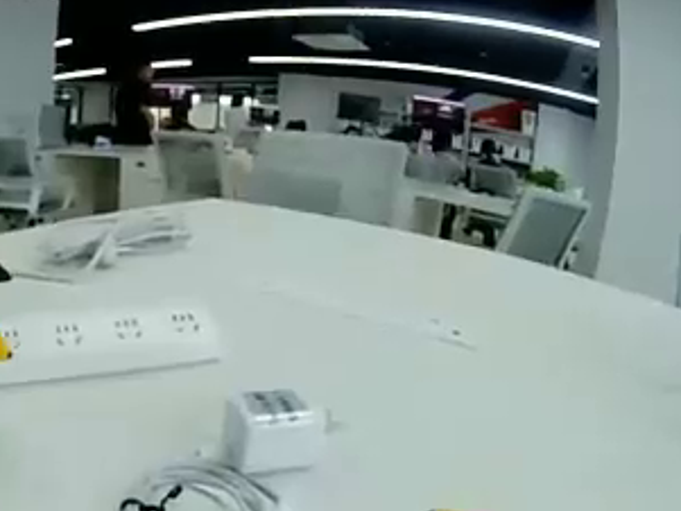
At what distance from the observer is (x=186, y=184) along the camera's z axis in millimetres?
2190

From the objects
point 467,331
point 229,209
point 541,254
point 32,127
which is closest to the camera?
point 467,331

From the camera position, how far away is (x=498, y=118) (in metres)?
5.143

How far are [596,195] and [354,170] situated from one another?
1.935 metres

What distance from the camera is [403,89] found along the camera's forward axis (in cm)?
527.1

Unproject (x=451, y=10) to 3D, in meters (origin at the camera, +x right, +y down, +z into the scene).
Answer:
(1.219, -2.359, 4.165)

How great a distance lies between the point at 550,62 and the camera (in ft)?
15.606

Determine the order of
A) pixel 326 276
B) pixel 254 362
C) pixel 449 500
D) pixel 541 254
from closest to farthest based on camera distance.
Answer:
1. pixel 449 500
2. pixel 254 362
3. pixel 326 276
4. pixel 541 254

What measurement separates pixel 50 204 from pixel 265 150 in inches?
96.26

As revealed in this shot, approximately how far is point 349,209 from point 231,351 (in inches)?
36.44

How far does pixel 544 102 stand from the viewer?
16.232ft

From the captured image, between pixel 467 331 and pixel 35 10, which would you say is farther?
pixel 35 10

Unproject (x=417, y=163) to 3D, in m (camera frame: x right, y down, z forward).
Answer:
(0.575, -0.658, 3.407)

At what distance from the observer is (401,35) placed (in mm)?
5015

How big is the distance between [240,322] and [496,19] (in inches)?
184.60

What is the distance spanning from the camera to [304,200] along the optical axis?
51.90 inches

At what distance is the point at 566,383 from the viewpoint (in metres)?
0.411

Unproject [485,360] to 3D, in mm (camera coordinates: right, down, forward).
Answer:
(141, 93, 433)

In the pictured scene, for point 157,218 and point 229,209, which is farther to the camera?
point 229,209

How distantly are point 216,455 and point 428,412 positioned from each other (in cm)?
15.8

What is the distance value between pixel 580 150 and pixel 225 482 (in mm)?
5522

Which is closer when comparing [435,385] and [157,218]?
[435,385]

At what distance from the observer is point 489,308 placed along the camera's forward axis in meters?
0.601
